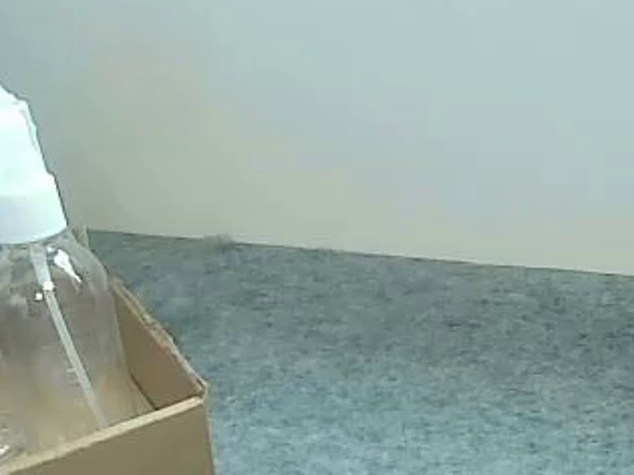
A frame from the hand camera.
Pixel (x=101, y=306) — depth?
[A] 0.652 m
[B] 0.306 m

[B] 0.306 m

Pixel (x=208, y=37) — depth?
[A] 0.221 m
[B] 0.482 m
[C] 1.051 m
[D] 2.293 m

[B] 0.482 m

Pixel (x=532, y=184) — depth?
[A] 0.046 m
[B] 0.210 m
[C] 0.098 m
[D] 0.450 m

[D] 0.450 m

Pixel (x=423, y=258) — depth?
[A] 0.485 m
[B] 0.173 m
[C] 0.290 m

[A] 0.485 m

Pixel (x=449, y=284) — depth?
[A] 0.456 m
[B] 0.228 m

[A] 0.456 m

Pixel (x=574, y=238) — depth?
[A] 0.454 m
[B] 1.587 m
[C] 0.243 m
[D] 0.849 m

[A] 0.454 m

